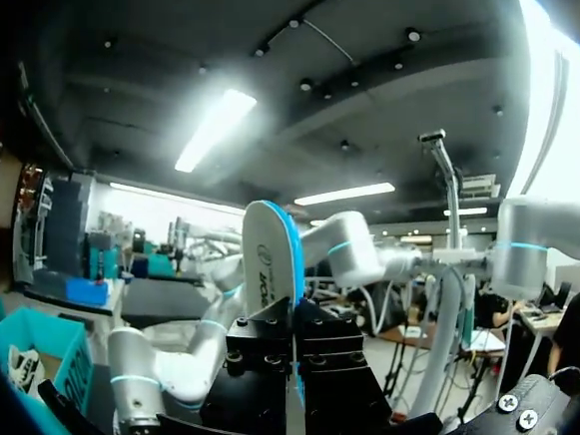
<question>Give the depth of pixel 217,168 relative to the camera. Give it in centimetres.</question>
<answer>About 401.4 cm.</answer>
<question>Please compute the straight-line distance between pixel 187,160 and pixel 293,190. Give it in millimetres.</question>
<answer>I'd say 2967 mm.</answer>
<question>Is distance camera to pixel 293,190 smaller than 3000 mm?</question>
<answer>no</answer>
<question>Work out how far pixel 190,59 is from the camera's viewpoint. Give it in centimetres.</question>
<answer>168.8 cm or so.</answer>
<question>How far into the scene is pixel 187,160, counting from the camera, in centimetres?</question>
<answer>Looks like 247.8 cm.</answer>
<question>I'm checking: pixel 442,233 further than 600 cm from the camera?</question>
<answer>no</answer>
